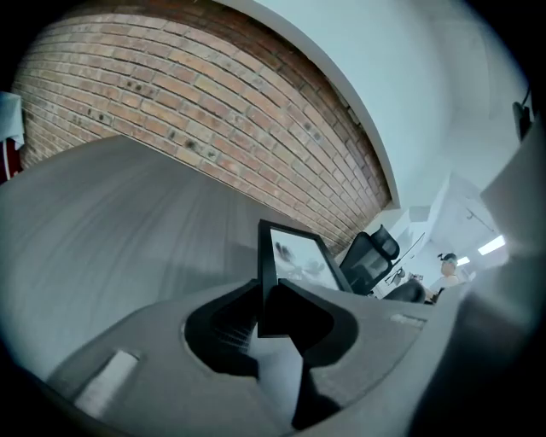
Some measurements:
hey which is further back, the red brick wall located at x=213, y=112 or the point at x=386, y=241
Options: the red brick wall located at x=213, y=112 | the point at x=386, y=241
the point at x=386, y=241
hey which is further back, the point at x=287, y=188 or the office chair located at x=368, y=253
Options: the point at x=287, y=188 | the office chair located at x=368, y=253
the office chair located at x=368, y=253
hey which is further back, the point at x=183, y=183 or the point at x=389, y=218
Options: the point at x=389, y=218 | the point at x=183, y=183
the point at x=389, y=218
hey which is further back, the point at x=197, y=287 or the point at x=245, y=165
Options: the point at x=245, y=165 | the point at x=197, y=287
the point at x=245, y=165
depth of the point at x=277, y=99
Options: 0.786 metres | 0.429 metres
0.429 metres
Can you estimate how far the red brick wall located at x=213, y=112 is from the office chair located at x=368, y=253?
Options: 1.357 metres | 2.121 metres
1.357 metres
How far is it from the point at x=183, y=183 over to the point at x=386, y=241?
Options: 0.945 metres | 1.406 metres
1.406 metres
